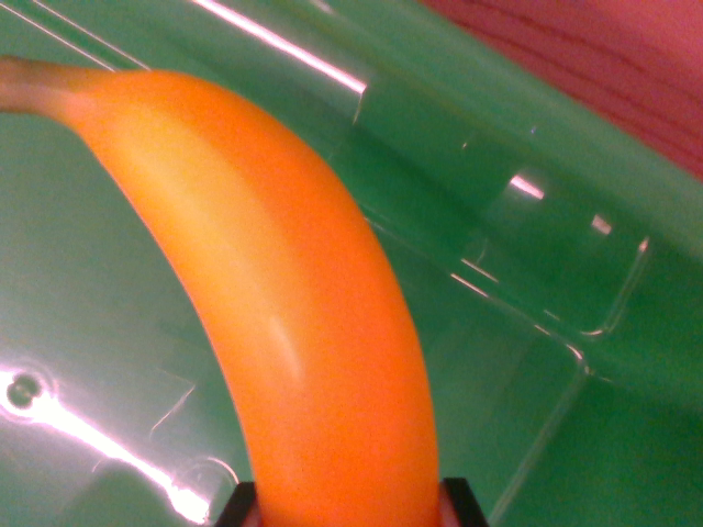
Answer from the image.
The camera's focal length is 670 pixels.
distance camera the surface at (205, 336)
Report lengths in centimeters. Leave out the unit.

24.3

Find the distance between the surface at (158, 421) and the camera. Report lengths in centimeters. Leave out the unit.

24.5

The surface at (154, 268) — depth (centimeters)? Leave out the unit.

24.0

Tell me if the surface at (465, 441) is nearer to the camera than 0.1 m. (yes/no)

No

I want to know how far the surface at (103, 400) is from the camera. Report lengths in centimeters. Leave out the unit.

24.4

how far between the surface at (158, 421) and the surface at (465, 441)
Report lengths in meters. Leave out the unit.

0.112

